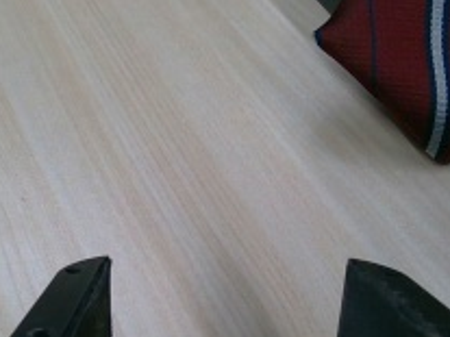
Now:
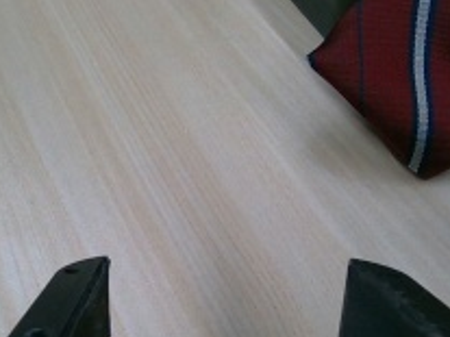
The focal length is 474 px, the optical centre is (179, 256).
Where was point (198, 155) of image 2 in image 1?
[198, 144]
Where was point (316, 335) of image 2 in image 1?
[328, 335]
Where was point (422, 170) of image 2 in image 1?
[441, 155]
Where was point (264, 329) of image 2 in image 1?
[272, 329]
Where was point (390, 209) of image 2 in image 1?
[405, 198]
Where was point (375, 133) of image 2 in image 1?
[387, 116]
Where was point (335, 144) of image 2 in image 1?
[345, 129]
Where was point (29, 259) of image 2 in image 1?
[22, 260]
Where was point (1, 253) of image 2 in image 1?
out of view
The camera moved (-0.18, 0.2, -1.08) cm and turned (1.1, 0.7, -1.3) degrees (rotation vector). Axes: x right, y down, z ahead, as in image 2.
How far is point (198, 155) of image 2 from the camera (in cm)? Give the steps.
Match in image 1: (198, 144)
Lens distortion: small
Without the rotation = (198, 144) rotated by (-1.1, -0.7, 1.3) degrees = (195, 154)
Parallax in x = 195 - 198 = -3 px, too small to triangulate
Depth ~ 18.4 cm
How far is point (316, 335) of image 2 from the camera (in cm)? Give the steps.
Match in image 1: (328, 335)
Lens distortion: small
Without the rotation = (328, 335) rotated by (-1.1, -0.7, 1.3) degrees = (320, 347)
Parallax in y = 347 - 335 = 12 px
Pixels from centre = 347 - 256 = 91 px
Depth = (focal length * move down - pixels from centre * move ahead) / parallax = (474 * 0.2 - 91 * (-1.08)) / 12 = (94.8 - (-98.28)) / 12 = 193.08 / 12 = 16.1 cm
